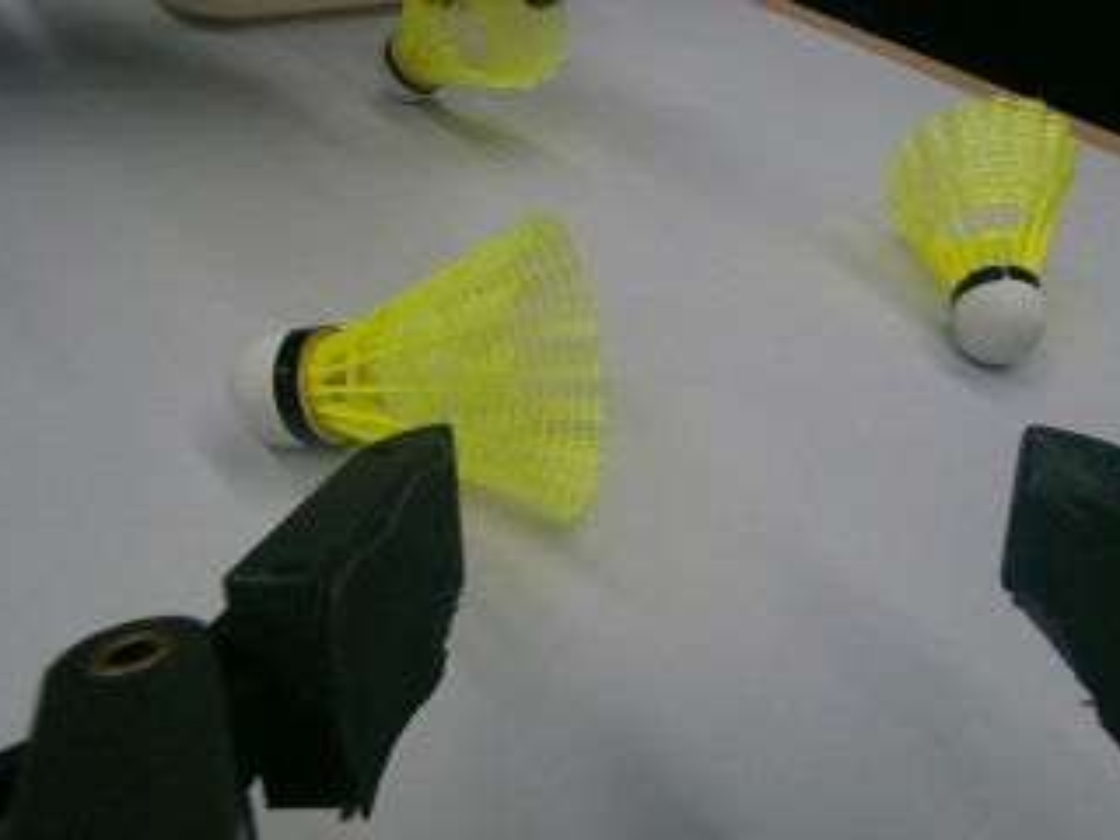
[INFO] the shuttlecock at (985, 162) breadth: 2.2 inches.
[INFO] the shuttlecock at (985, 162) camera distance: 9.5 inches.
